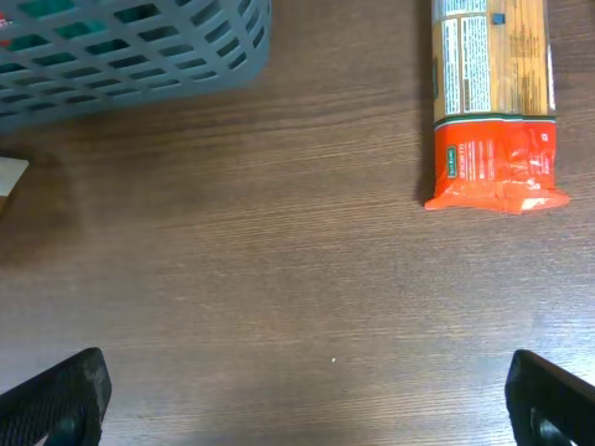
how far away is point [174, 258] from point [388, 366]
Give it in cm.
I get 20.4 cm.

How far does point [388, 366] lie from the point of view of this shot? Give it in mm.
It's about 317 mm away.

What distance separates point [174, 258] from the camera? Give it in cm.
About 36.0 cm from the camera.

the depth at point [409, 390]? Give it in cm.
31.2 cm, roughly.

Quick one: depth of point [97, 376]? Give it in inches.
About 3.6 in from the camera.

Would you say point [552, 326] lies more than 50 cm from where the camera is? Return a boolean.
false

